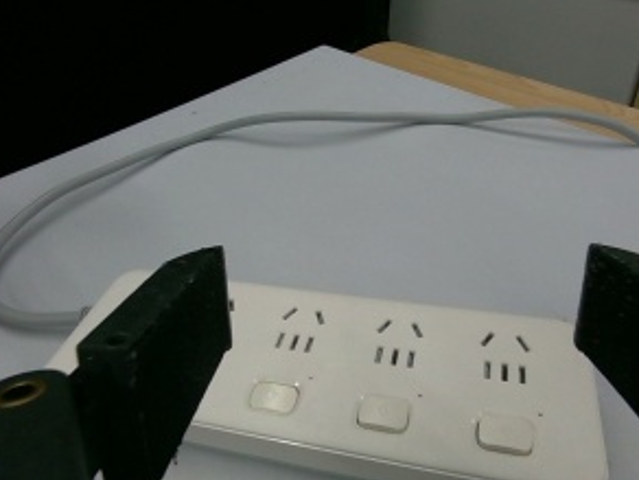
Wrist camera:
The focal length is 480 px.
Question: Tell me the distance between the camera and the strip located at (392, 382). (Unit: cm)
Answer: 17.5

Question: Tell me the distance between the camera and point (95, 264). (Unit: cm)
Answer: 29.4

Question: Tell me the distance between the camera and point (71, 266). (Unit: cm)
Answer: 29.6

